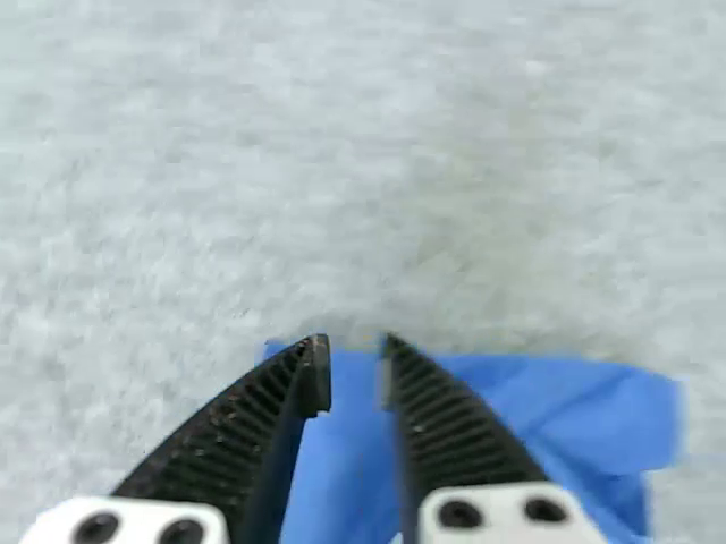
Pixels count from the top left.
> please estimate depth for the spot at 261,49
Around 24 centimetres
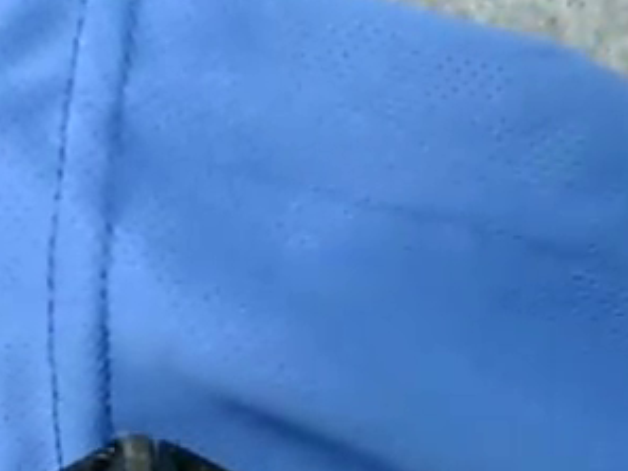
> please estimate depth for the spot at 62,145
Around 13 centimetres
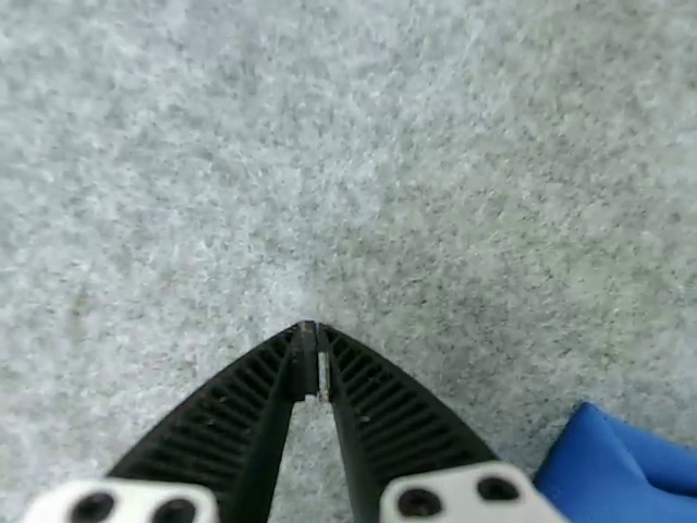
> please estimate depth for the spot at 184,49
Around 11 centimetres
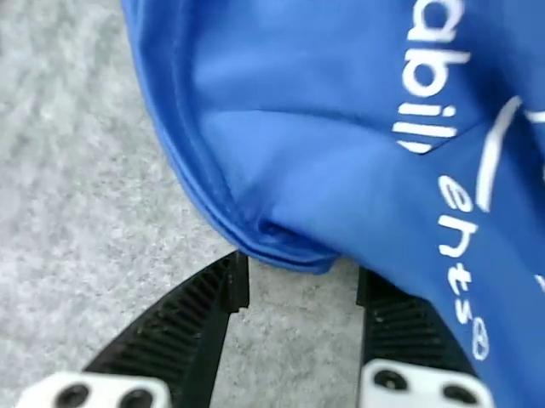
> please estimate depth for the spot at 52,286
Around 14 centimetres
